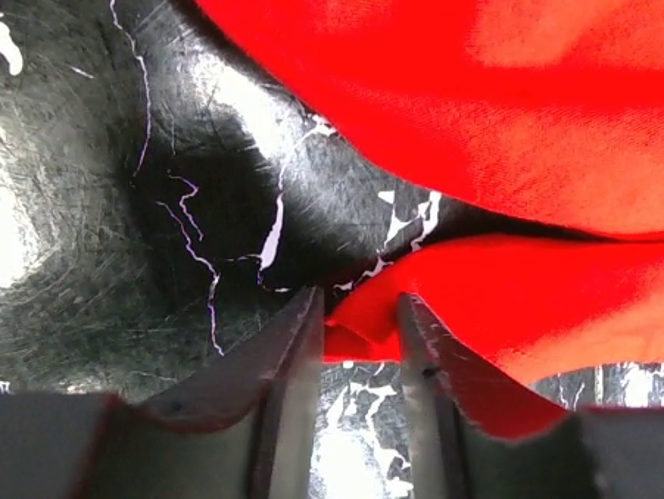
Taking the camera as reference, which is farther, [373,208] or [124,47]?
[373,208]

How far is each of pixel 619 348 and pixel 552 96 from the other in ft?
0.272

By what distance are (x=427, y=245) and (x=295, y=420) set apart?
0.076 meters

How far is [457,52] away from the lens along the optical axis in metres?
0.116

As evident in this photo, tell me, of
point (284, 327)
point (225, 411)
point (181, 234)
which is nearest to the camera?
point (225, 411)

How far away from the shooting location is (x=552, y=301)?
14.6 centimetres

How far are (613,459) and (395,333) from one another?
0.118m

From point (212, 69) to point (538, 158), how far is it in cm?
7.5

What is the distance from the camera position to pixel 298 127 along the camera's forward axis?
0.457ft

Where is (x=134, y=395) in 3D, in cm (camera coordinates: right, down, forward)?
(-4.9, 3.6, 14.6)

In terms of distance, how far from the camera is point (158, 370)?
14.7 cm

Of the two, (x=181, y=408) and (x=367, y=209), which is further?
(x=367, y=209)

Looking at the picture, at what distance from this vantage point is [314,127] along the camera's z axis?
141 mm

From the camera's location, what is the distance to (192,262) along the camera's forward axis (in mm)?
141

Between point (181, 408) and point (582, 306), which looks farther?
point (582, 306)

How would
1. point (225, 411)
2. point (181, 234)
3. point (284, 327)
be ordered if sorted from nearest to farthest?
1. point (225, 411)
2. point (284, 327)
3. point (181, 234)

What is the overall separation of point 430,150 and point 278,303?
58 mm

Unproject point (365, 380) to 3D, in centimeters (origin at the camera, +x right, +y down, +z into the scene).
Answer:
(1.0, 3.8, 16.8)

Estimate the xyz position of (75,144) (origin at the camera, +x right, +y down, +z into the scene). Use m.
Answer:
(-0.055, -0.022, 0.125)

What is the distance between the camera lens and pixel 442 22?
11.5 centimetres

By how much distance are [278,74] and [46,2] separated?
0.161ft

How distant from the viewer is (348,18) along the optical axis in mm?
110

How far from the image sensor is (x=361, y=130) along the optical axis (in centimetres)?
12.1
